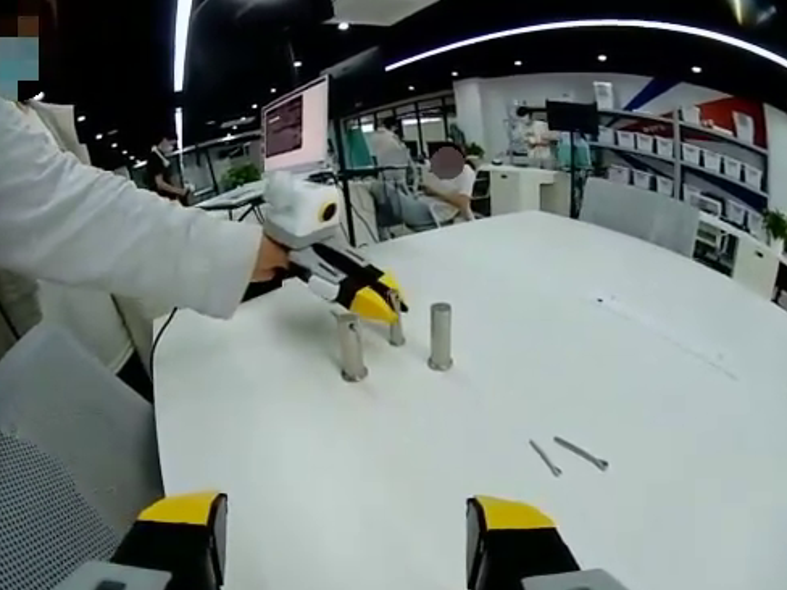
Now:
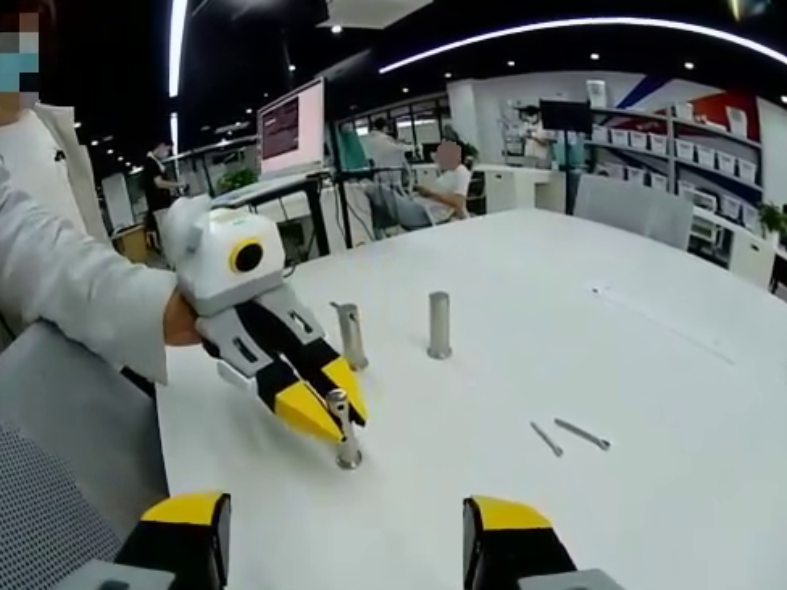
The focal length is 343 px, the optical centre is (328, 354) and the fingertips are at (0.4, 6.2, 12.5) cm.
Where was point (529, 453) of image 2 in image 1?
[526, 471]
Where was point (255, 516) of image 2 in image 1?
[252, 519]
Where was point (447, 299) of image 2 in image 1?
[449, 310]
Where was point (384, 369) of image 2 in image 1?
[384, 379]
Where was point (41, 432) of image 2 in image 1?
[41, 435]
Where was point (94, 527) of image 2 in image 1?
[92, 531]
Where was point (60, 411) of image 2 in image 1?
[61, 413]
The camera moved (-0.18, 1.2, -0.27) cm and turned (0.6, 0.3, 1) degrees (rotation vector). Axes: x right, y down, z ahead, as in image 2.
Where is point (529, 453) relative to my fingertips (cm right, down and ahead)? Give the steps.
In image 1: (526, 471)
Lens distortion: too large to triangulate
Estimated depth ≈ 21.0 cm
Right of the camera ≈ 14.6 cm
Down from the camera ≈ 7.2 cm
Offset = (right, down, depth) - fingertips = (14.6, 7.2, 21.0) - (0.4, 6.2, 12.5) = (14.2, 1.0, 8.5) cm
Between the fingers? no
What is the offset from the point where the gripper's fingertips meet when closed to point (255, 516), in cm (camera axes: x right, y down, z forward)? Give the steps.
In image 1: (252, 519)
Lens distortion: too large to triangulate
Estimated depth ≈ 21.0 cm
Right of the camera ≈ -4.9 cm
Down from the camera ≈ 11.0 cm
Offset = (right, down, depth) - fingertips = (-4.9, 11.0, 21.0) - (0.4, 6.2, 12.5) = (-5.3, 4.8, 8.5) cm
Between the fingers? no
